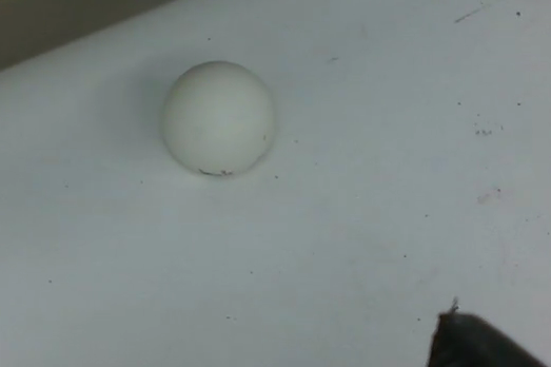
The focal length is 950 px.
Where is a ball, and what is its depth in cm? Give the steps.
Location: (219, 121)
Endpoints: (161, 118), (275, 118)
Size in pixels = 275 - 161 = 114 px
Actual size ≈ 3.9 cm
Distance = focal length × actual size / size in pixels = 950 × 3.9 / 114 = 32.5 cm
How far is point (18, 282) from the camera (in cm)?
30.3
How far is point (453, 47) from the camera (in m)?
0.398
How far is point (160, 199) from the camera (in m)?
0.330
